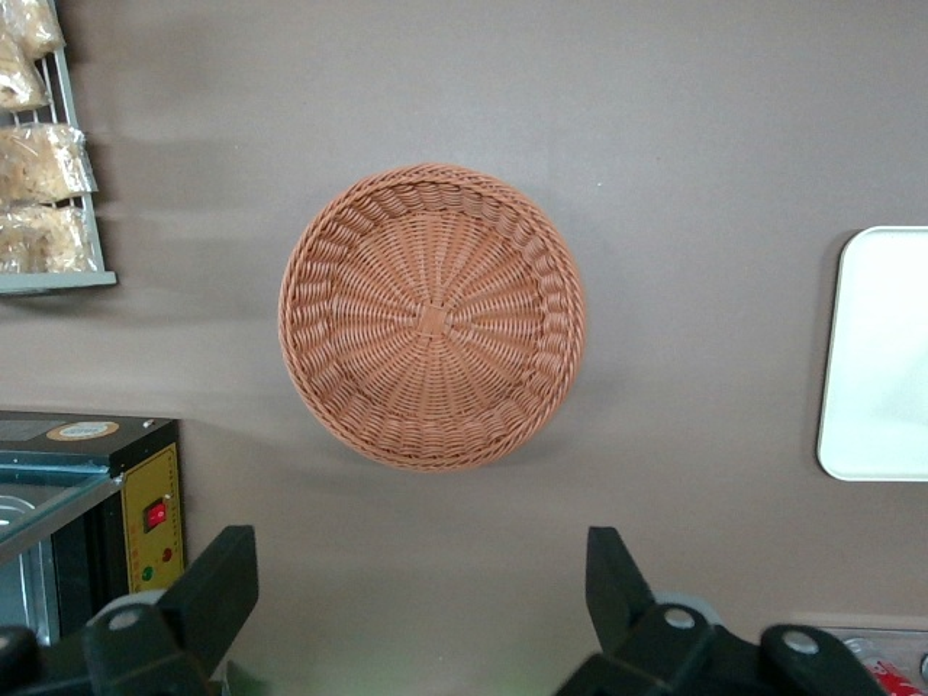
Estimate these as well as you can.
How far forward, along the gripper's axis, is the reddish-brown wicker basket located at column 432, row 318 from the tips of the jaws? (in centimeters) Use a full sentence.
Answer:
Only counting the approach direction, the reddish-brown wicker basket located at column 432, row 318 is forward of the fingertip plane by 42.5 cm.
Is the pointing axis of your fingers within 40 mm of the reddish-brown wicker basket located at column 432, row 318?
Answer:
yes
